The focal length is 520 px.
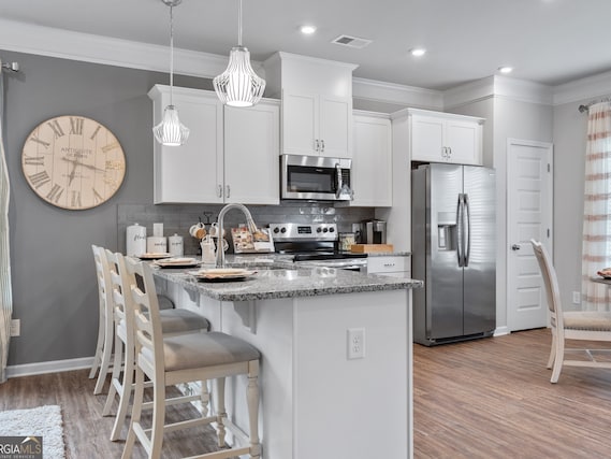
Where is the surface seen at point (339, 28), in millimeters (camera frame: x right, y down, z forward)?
(270, -1572, 4085)

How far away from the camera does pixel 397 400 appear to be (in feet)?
7.18

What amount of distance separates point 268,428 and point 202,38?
10.6 ft

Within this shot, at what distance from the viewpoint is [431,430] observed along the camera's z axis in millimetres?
2902

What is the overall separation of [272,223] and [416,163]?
1634 mm

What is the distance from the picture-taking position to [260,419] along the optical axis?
2.29 m

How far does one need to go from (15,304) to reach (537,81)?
5450mm

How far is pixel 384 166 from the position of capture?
536 cm

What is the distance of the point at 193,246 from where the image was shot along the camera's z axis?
468cm

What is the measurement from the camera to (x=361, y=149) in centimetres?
522

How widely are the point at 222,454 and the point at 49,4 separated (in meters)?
3.20

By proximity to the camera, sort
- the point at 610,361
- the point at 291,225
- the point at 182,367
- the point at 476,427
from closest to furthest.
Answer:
the point at 182,367
the point at 476,427
the point at 610,361
the point at 291,225

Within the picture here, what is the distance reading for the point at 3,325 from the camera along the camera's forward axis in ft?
12.7

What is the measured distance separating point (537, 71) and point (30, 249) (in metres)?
4.96

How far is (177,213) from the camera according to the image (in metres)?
4.63

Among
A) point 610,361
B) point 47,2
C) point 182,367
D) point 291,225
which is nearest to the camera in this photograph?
point 182,367

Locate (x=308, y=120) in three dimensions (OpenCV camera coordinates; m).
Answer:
(0.03, -0.99, 4.79)

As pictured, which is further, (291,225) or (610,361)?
(291,225)

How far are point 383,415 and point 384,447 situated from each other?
0.44 feet

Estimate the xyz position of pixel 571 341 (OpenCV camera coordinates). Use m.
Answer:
(2.62, 1.10, 5.08)

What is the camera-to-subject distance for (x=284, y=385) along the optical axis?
6.68ft

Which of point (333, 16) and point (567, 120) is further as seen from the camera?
point (567, 120)

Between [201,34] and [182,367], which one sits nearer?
[182,367]
